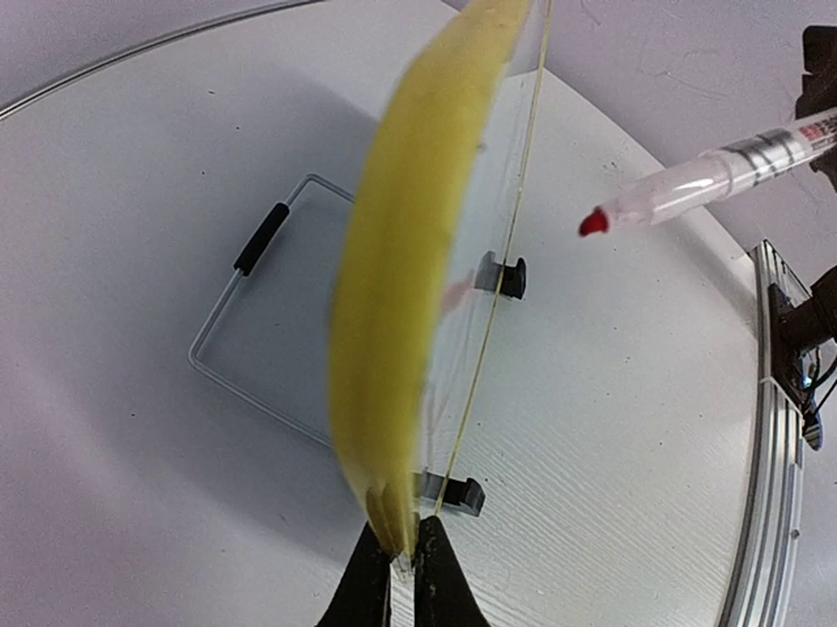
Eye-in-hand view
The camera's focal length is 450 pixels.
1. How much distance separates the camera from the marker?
0.065 meters
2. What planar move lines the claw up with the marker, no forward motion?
right: 0.061 meters / up: 0.082 meters
